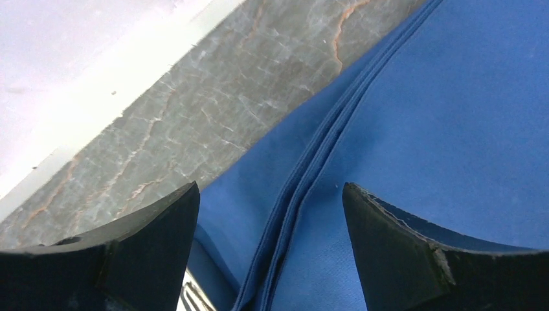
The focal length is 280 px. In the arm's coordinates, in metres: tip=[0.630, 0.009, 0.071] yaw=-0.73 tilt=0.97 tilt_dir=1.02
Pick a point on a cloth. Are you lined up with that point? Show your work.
Cloth: at (424, 127)
Going straight down, the gripper lands at: (285, 185)
Error right in the picture ≈ 0.087 m
Error up in the picture ≈ 0.036 m
Picture right, in the arm's axes = (cos(yaw), sin(yaw)) = (cos(-0.73), sin(-0.73)) = (0.745, -0.667)
Picture up, in the arm's axes = (-sin(yaw), cos(yaw)) = (0.667, 0.745)
Move = error right × picture right + error up × picture up = 0.087 × (0.745, -0.667) + 0.036 × (0.667, 0.745) = (0.089, -0.031) m
Target = tip + move = (0.630, 0.009) + (0.089, -0.031) = (0.719, -0.022) m
Length of the move = √(0.089² + (-0.031)²) = 0.094 m
Lined up (within 0.02 m)? 0.094 ≥ 0.02, so no
